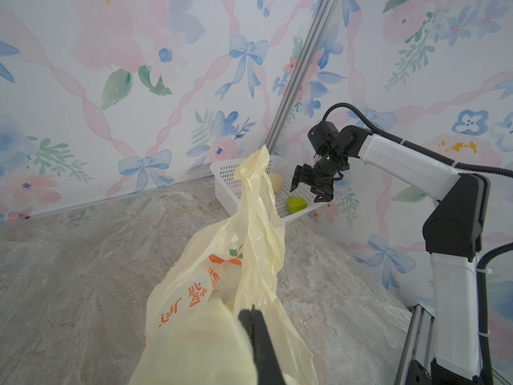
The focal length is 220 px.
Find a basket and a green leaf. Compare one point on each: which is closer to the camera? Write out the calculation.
Basket: at (226, 186), depth ≈ 61.1 cm
Green leaf: at (117, 87), depth ≈ 44.7 cm
Depths: 44.7 < 61.1
Closer: green leaf
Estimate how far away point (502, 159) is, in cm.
49.9
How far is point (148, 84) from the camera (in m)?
0.484
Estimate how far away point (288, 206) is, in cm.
77.7
